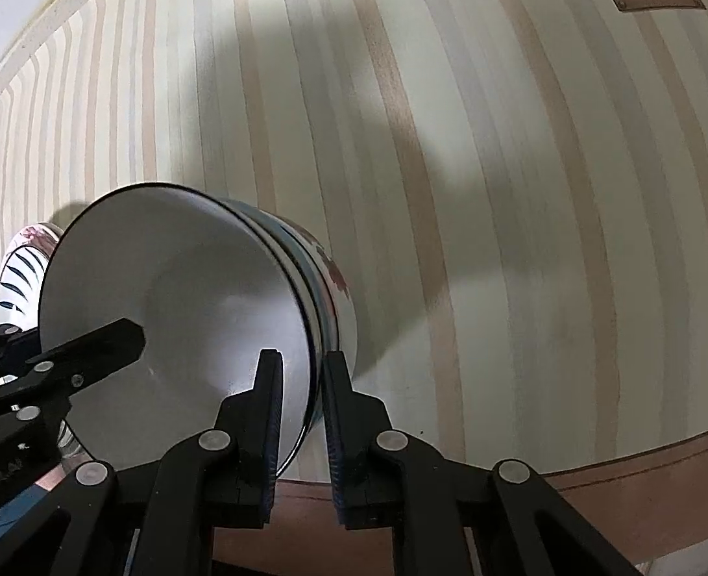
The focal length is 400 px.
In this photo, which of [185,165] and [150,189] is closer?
[150,189]

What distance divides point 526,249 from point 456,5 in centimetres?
14.2

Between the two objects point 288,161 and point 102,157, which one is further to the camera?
point 102,157

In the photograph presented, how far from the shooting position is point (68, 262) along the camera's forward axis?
130 mm

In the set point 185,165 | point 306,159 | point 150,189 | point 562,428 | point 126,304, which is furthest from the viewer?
point 185,165

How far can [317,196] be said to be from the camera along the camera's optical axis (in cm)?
21.7

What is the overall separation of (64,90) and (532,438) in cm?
50.6

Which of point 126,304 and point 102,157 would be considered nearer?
point 126,304

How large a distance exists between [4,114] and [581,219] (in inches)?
26.40

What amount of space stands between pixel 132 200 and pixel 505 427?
0.198 metres

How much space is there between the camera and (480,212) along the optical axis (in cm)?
18.9

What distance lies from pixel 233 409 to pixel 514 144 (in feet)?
0.571

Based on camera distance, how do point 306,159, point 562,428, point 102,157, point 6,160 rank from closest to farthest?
1. point 562,428
2. point 306,159
3. point 102,157
4. point 6,160

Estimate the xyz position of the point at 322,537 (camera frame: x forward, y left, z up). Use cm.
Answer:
(22.1, 1.5, -16.0)

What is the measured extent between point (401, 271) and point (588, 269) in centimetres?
9.6

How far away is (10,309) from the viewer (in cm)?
29.3

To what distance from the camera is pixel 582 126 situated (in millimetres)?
168

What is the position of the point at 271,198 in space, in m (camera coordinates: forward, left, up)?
(0.226, 0.047, 0.052)

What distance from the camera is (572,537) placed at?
51 millimetres

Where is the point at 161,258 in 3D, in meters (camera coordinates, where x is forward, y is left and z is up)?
(0.155, 0.081, 0.012)

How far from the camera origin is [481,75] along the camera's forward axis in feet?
0.599

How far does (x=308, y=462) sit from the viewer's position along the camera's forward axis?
0.223m

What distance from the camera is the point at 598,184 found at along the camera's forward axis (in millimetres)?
168
